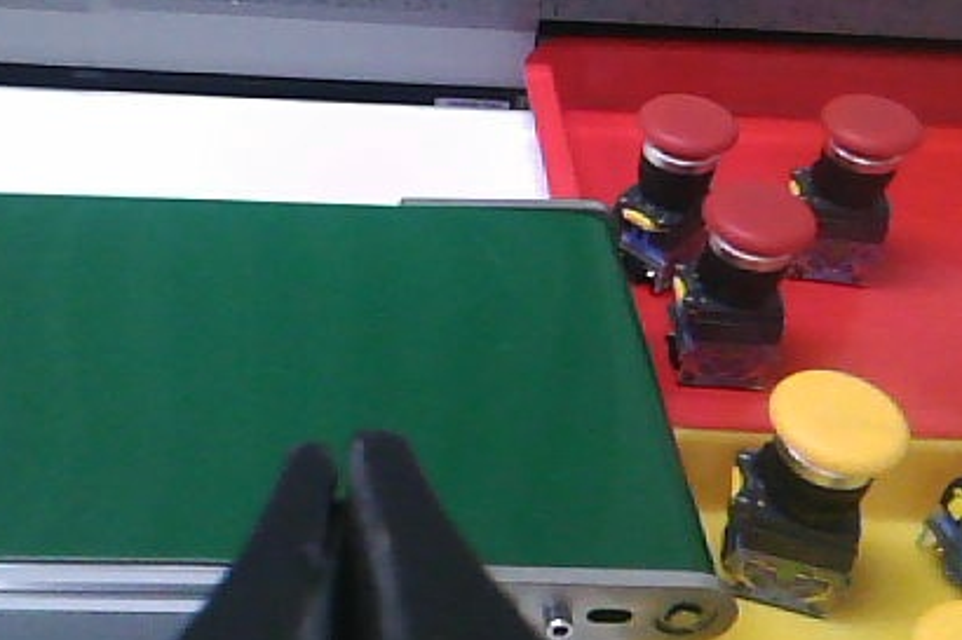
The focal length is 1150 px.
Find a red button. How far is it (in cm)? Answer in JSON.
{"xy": [686, 125], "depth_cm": 44.6}
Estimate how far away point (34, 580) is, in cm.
29.6
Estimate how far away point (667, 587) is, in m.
0.296
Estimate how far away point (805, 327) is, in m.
0.470
